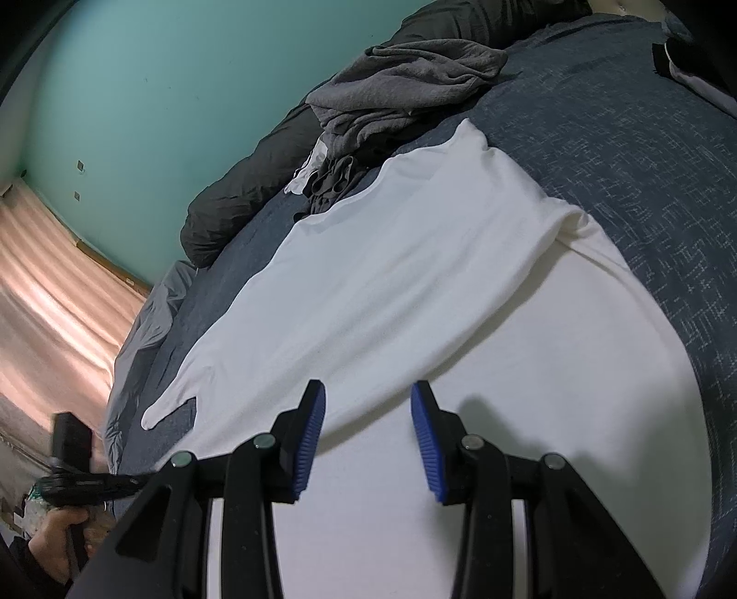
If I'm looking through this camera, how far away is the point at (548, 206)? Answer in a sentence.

The camera sees the point at (548, 206) at a depth of 130 millimeters.

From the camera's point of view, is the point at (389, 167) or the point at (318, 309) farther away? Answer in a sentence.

Between the point at (318, 309) and the point at (389, 167), the object deeper in the scene is the point at (389, 167).

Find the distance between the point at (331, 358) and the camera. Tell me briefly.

The depth of the point at (331, 358) is 198 millimeters.

